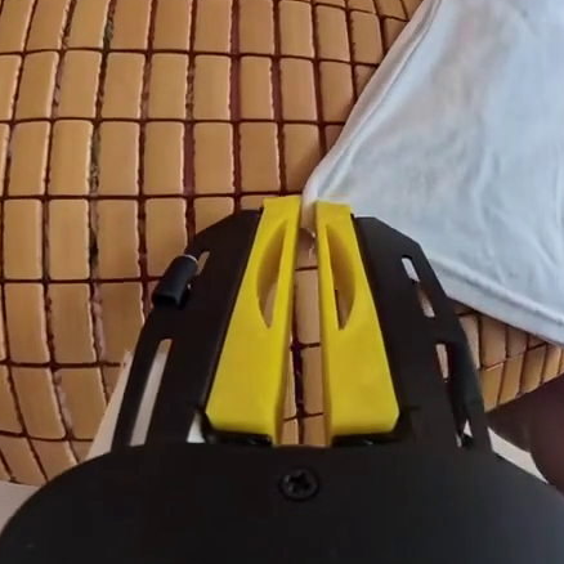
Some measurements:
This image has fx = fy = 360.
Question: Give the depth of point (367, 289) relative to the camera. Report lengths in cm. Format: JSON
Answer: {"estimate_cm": 8.8}

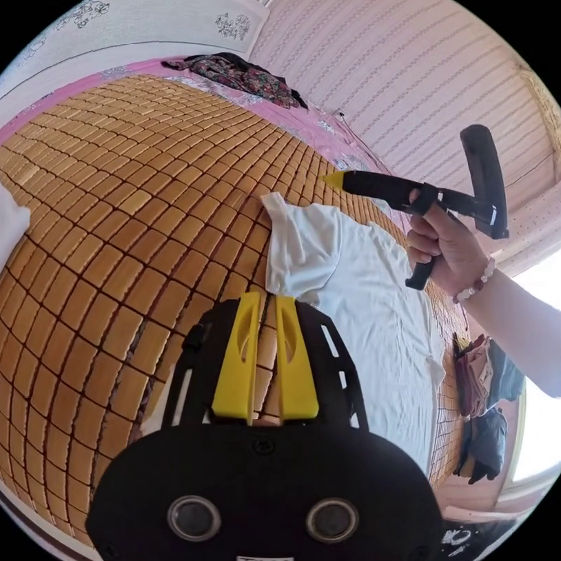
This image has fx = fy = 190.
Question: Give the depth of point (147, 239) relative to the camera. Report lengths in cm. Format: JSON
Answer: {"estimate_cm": 15.5}

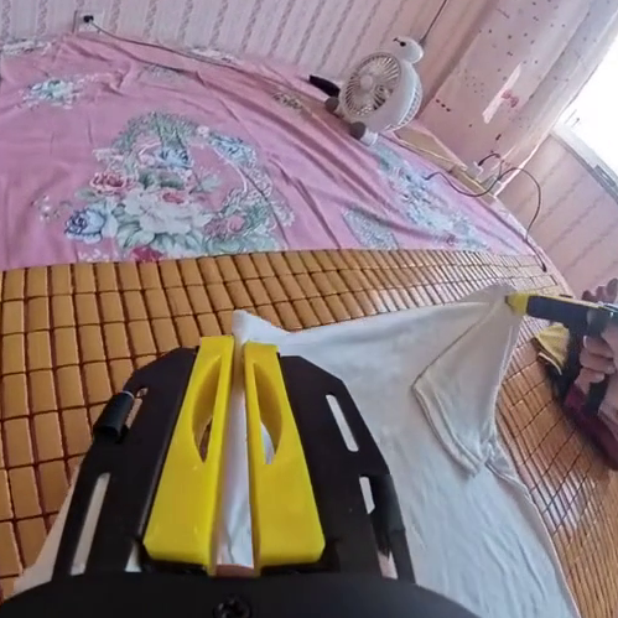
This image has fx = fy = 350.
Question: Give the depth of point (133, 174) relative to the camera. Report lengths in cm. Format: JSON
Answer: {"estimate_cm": 43.5}

